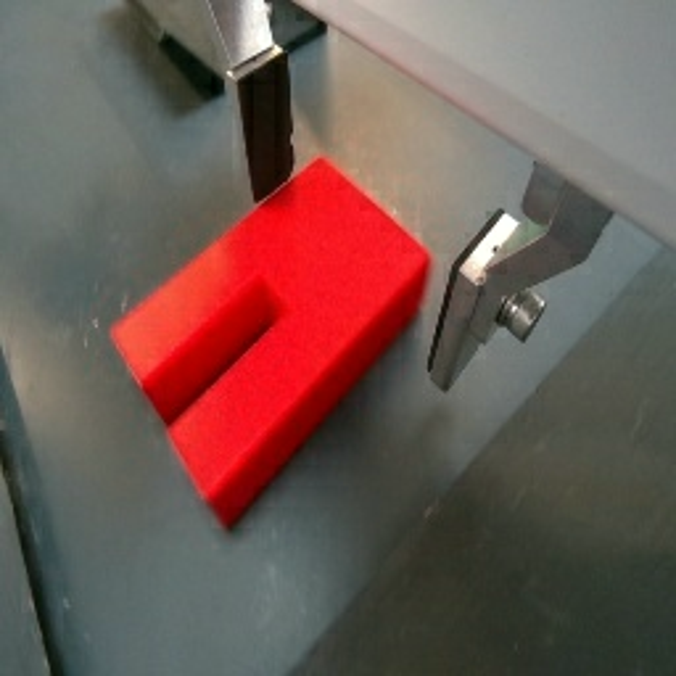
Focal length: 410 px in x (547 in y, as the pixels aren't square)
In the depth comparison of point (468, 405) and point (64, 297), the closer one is point (468, 405).
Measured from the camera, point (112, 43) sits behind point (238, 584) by 5in.
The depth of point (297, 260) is 6in.
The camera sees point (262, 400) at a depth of 5in.
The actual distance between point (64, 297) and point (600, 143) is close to 8in.
